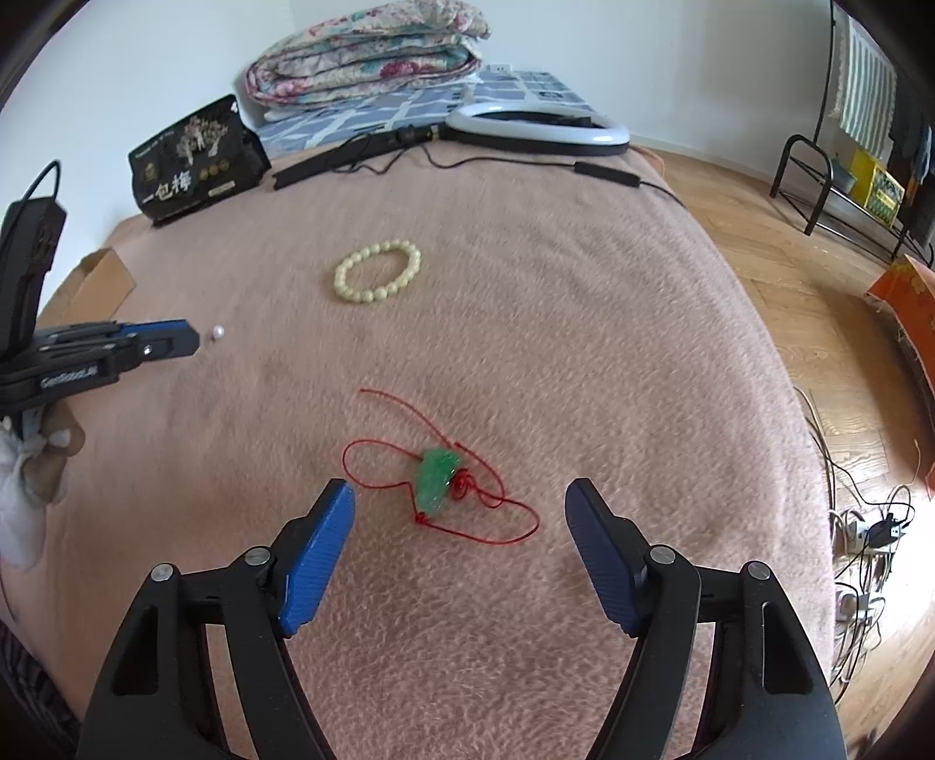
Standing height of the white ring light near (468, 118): 3.4 cm
